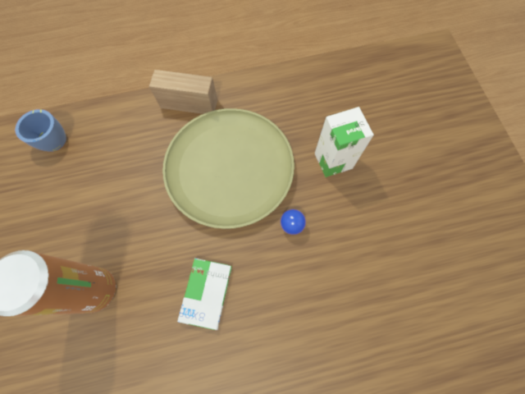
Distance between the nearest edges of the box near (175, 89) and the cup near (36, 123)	13 centimeters
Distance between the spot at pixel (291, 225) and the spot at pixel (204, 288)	13 centimeters
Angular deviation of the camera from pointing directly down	19 deg
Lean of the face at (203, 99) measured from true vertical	0 deg
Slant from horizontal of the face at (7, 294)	0 deg
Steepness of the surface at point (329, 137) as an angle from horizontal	90 deg
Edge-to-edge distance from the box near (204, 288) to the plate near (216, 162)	4 centimeters
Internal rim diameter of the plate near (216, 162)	17 centimeters
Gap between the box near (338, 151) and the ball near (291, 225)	7 centimeters
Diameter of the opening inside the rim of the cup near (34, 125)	4 centimeters
